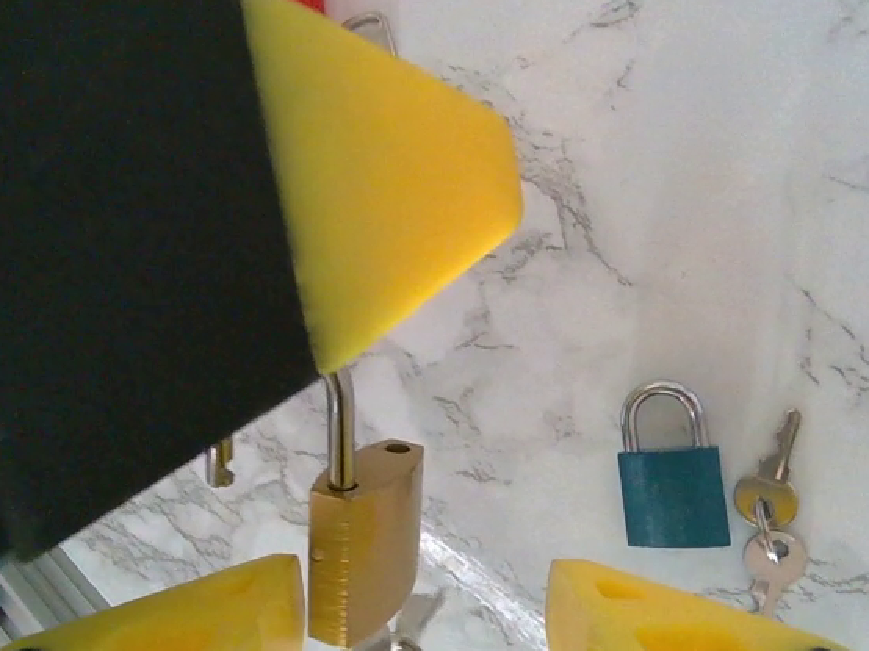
If you subtract the horizontal image position of the brass padlock @ <367, 495> from that of the teal padlock @ <674, 485>, measured from the left edge, is the result positive?
A) yes
B) no
A)
Suppose the brass padlock @ <367, 495> stays put and the teal padlock @ <674, 485> is blown toward it. Would the teal padlock @ <674, 485> drift to the right in the photo?
A) no
B) yes
A)
Suppose someone nudged the silver key @ <774, 579> farther from the gripper. In the camera's view, would it shift left or right?
A) left
B) right
B)
With one ping from a sonar on the camera, would it pick up the echo off the silver key @ <774, 579> before the one off the brass padlock @ <367, 495>?
A) no
B) yes
A)
Would the right arm have the shorter reach to the silver key @ <774, 579>, if arms stood at the photo's left and right edges?
A) no
B) yes
B)
